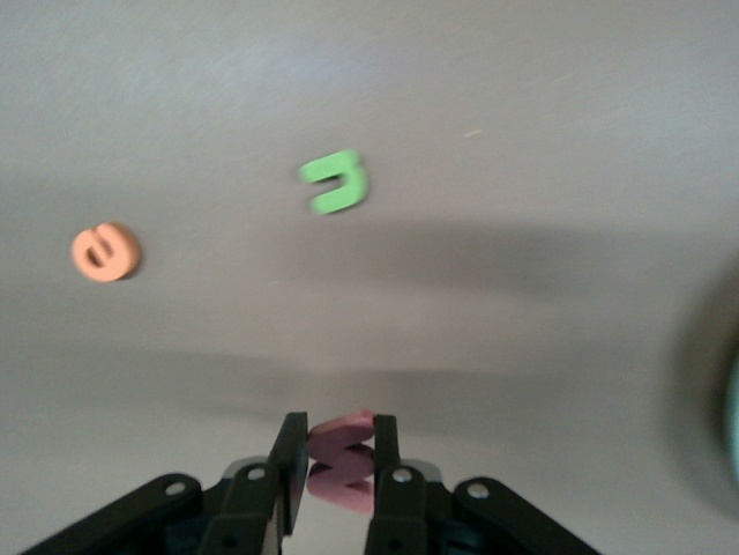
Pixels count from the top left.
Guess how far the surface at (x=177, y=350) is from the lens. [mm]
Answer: 222 mm
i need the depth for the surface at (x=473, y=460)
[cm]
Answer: 24.1 cm
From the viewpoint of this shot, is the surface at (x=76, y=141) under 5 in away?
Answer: no
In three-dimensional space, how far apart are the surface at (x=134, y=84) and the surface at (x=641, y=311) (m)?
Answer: 0.257 m
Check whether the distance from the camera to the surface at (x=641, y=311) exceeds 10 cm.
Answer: yes
